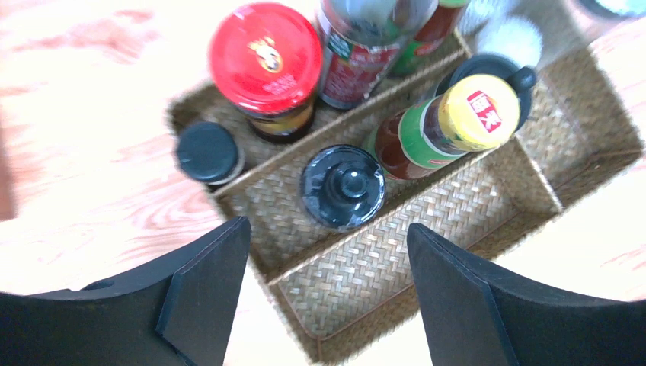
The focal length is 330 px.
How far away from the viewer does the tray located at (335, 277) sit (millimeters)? 324 millimetres
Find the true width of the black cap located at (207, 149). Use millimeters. 40 millimetres
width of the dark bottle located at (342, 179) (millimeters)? 55 millimetres
